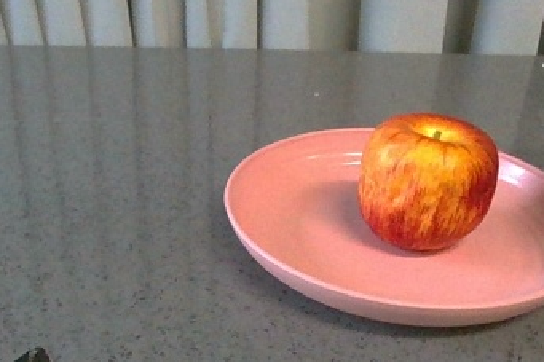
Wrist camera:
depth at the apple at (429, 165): 0.30 m
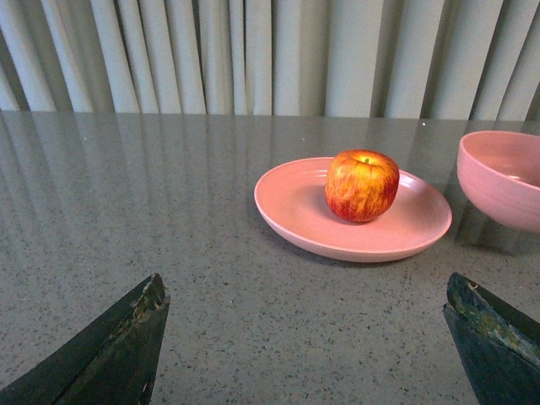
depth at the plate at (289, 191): 0.38 m
